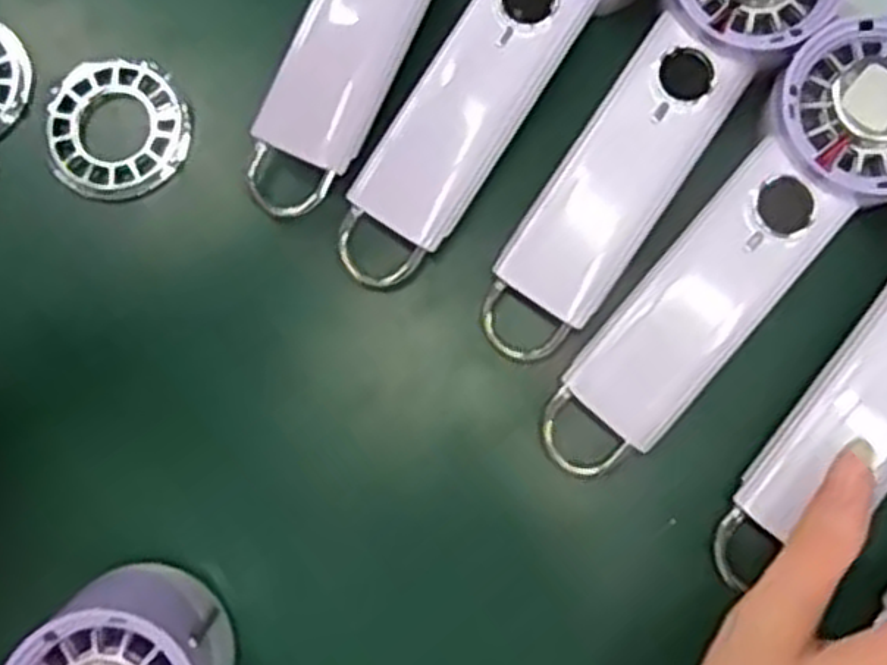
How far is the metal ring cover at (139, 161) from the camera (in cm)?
41.3
